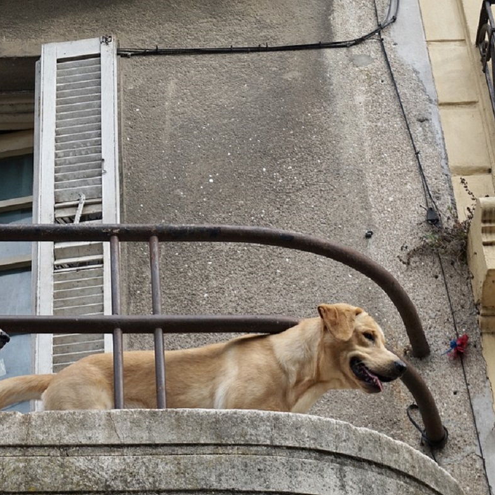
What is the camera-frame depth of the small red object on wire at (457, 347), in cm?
650.8
